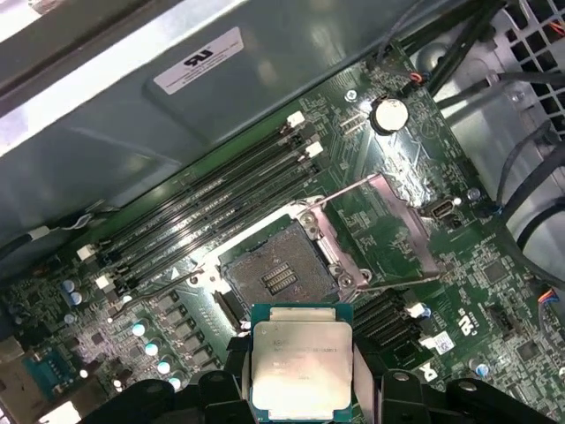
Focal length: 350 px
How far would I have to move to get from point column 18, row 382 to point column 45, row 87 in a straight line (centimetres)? 21.4 cm
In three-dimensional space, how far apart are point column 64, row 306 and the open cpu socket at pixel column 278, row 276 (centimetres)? 14.2 cm
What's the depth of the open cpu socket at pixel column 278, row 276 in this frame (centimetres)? 22.4 cm
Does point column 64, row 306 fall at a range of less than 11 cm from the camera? Nope
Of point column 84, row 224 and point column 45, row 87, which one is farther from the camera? Point column 84, row 224
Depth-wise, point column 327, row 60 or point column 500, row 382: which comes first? Point column 327, row 60
